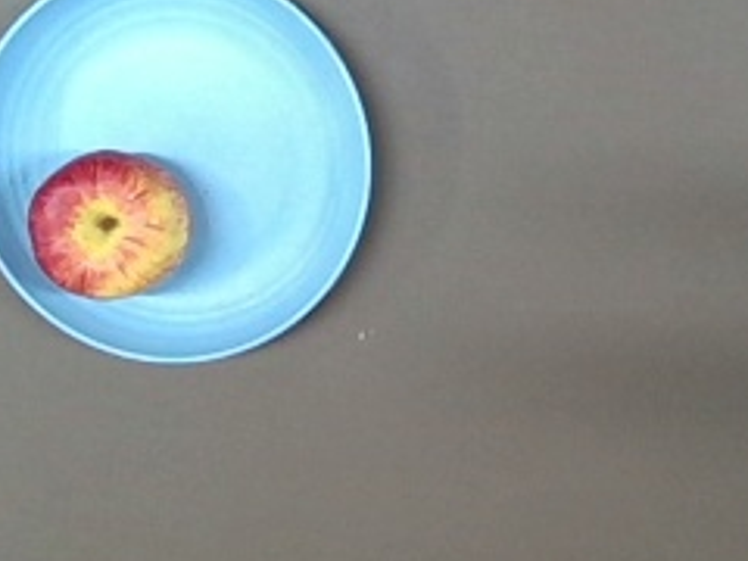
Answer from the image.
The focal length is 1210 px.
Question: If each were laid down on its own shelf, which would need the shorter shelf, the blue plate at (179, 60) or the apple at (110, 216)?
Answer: The apple.

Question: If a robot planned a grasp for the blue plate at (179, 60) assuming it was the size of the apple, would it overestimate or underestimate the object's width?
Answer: Underestimate.

